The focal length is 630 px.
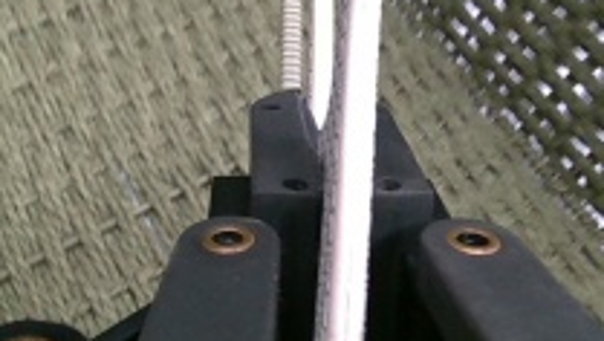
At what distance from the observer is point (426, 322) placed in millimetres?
82

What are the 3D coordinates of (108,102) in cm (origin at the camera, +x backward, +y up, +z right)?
(-25.1, 2.8, -7.9)

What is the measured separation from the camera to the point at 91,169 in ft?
0.776

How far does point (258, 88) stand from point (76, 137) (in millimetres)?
78

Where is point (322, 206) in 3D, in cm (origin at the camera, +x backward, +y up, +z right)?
(-8.7, -0.5, 0.3)

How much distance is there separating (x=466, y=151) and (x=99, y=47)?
0.534 feet

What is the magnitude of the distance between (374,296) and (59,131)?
0.618ft

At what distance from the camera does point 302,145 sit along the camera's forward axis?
10.2 centimetres

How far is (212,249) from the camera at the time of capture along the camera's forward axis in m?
0.077

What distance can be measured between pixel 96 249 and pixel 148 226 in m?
0.020

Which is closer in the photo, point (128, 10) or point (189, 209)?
point (189, 209)

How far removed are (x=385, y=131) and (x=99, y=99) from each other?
0.174 m

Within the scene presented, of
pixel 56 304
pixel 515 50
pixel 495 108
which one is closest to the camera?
pixel 56 304

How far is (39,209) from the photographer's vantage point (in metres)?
0.225

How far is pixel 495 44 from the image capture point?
0.267 metres

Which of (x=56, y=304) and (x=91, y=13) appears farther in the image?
(x=91, y=13)

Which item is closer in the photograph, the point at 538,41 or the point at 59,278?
the point at 59,278

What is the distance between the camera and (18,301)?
210 mm

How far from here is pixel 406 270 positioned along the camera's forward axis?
8.7 centimetres

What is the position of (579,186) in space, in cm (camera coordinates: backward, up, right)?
(-26.3, -0.6, 11.4)

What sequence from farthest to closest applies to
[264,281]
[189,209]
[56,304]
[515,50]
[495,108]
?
[495,108] → [515,50] → [189,209] → [56,304] → [264,281]

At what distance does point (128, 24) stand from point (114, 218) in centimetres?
9.2

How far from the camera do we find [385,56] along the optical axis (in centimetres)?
28.6
